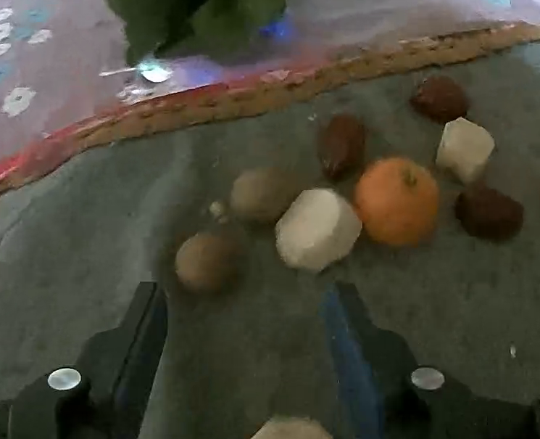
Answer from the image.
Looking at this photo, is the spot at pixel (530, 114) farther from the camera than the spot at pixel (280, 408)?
Yes
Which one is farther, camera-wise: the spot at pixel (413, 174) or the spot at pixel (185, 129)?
The spot at pixel (185, 129)
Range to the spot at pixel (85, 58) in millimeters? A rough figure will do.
About 249 mm
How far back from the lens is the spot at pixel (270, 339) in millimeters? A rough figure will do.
About 150 mm
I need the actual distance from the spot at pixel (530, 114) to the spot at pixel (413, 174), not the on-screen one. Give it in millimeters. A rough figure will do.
About 106 mm
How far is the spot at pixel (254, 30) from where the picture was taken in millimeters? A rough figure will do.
About 209 mm
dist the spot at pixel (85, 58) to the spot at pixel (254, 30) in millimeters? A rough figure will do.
About 115 mm
